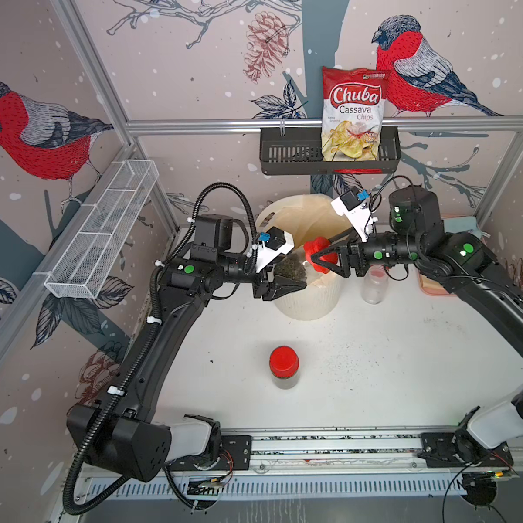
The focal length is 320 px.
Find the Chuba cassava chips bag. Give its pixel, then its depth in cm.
(352, 99), 85.8 cm
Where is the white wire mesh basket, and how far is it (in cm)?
(102, 225), 81.1 cm
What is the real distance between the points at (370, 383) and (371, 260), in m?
0.46
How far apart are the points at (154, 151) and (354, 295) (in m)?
0.81
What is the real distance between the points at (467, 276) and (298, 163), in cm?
77.8
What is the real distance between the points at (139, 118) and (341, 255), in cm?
81.9
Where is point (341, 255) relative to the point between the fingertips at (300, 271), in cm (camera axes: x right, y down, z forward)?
7.4, -3.5, -12.4
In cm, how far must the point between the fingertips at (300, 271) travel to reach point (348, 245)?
16.7
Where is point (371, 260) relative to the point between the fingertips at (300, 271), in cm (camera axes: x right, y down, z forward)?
12.7, -2.6, -11.6
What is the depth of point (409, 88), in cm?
91.5
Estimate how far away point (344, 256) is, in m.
0.54
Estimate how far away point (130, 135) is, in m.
0.96
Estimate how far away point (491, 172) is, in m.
1.12
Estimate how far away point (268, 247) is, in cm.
56.8
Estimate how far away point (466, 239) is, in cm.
47.7
